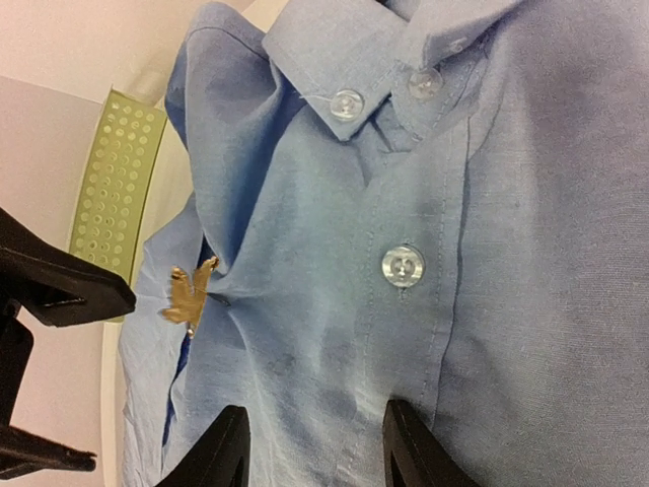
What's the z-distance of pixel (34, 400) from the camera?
around 43.4 centimetres
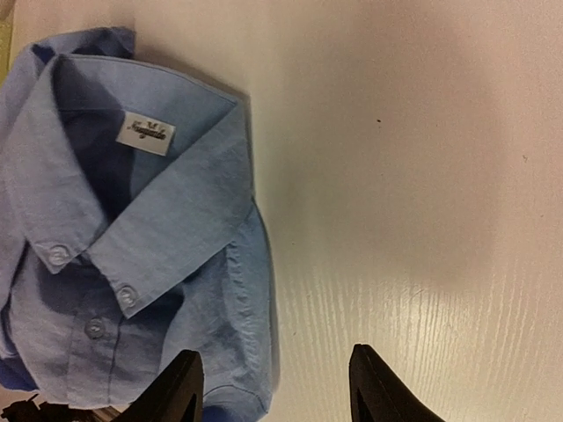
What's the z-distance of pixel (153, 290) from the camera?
around 15.0 centimetres
